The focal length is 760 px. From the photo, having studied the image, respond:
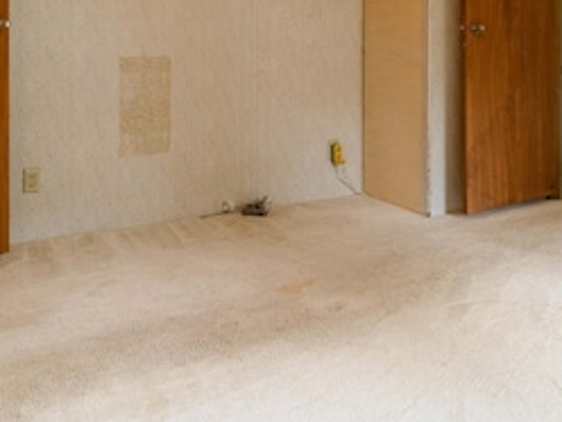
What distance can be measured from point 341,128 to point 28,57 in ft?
5.83

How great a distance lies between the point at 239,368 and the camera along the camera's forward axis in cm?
246

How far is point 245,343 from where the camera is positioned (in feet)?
8.67

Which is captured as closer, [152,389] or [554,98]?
[152,389]

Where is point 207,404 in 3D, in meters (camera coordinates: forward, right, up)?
(2.26, -0.19, -0.53)

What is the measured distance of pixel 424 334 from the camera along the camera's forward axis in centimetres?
261

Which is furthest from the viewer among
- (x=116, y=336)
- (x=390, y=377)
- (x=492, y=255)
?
(x=492, y=255)

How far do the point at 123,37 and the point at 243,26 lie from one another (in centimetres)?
66

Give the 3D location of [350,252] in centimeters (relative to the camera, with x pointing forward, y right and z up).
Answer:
(358, 33, -19)

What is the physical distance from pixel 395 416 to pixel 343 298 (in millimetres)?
931

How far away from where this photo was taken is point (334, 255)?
3.57m

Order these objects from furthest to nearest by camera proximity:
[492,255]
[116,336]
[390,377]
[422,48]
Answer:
[422,48] > [492,255] > [116,336] > [390,377]

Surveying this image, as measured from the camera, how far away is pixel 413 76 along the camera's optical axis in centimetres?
418

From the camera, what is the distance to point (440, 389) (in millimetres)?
2233

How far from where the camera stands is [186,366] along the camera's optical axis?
2508 mm

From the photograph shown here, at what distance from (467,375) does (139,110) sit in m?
2.47

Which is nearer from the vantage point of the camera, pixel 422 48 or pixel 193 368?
pixel 193 368

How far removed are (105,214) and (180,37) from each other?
1.00 m

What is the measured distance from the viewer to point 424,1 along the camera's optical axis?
4.00m

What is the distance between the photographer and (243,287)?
10.5 feet

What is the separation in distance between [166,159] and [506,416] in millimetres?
2638

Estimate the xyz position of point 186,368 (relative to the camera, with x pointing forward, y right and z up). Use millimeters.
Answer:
(2492, -269, -470)

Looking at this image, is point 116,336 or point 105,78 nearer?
point 116,336
